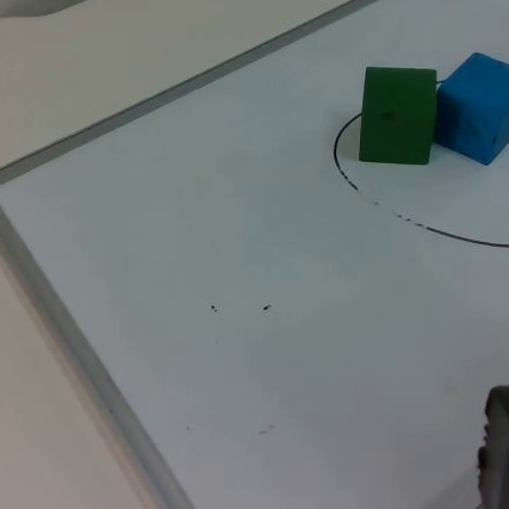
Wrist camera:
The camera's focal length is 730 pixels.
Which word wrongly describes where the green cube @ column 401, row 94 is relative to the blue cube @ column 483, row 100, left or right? right
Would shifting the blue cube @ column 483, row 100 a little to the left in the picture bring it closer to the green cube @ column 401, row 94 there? yes
